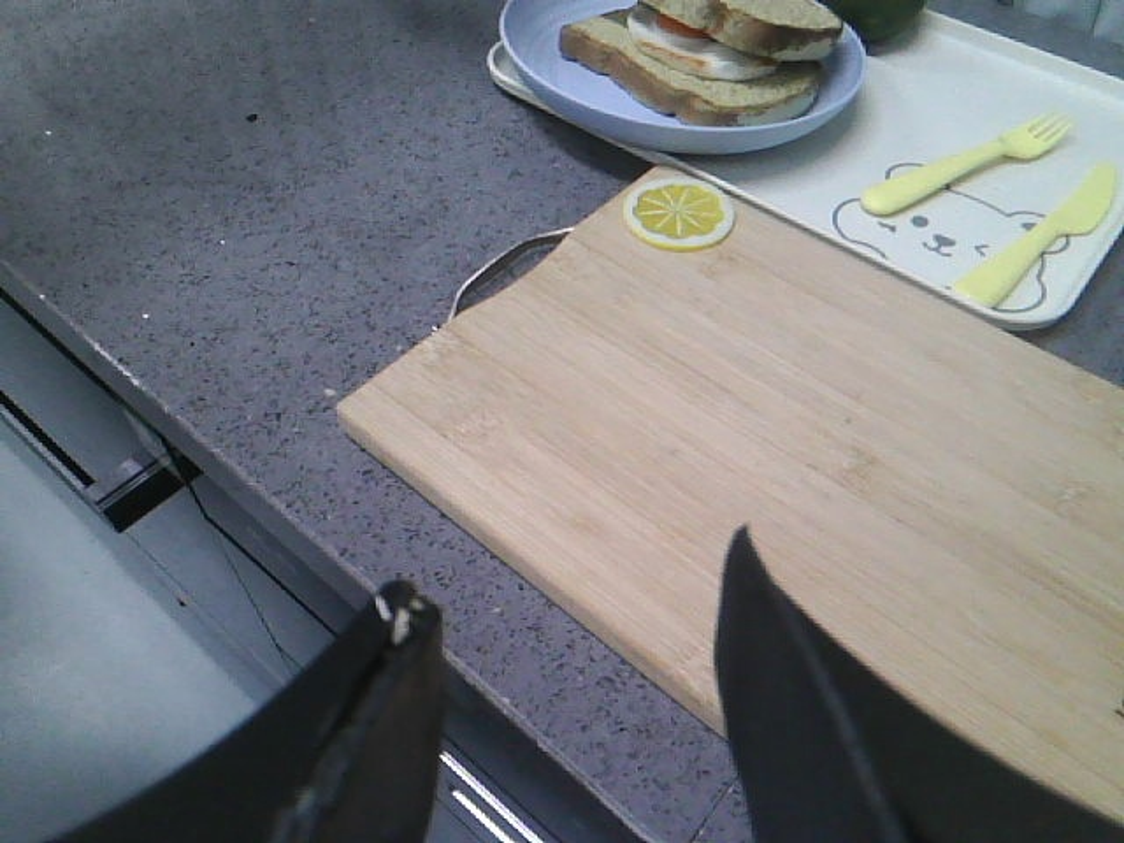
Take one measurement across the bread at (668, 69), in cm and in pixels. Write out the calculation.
Real span ≈ 16.0 cm
Opposite edges: (560, 40), (807, 108)
Span in pixels = √((807 − 560)² + (108 − 40)²) = 256 px
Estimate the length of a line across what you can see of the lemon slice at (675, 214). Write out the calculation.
Real span ≈ 5.8 cm
Opposite edges: (624, 214), (734, 214)
Span in pixels = 734 − 624 = 110 px
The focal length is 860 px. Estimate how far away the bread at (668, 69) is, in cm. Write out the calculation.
Depth = focal length × real span / span in pixels = 860 × 16.0 / 256 = 53.8 cm
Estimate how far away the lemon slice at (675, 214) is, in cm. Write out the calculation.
Depth = focal length × real span / span in pixels = 860 × 5.8 / 110 = 45.3 cm
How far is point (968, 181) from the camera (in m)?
0.503
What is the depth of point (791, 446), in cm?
36.2
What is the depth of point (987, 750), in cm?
28.5
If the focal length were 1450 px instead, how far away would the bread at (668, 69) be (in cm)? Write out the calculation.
Depth = focal length × real span / span in pixels = 1450 × 16.0 / 256 = 90.6 cm
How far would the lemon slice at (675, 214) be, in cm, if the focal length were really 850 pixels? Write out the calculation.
Depth = focal length × real span / span in pixels = 850 × 5.8 / 110 = 44.8 cm
